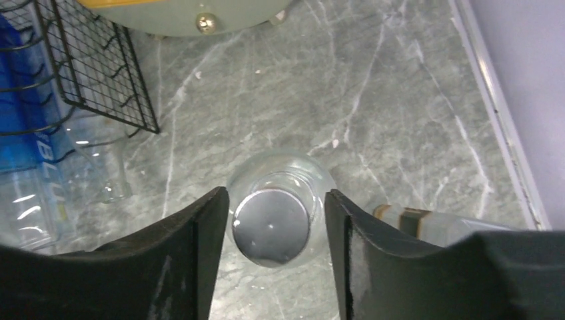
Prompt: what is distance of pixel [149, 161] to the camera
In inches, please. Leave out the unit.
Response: 14.2

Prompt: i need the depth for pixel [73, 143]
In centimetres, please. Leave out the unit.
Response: 36.1

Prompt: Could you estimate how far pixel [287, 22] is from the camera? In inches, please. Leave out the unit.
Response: 14.7

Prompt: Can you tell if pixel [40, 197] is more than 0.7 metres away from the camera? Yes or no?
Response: no

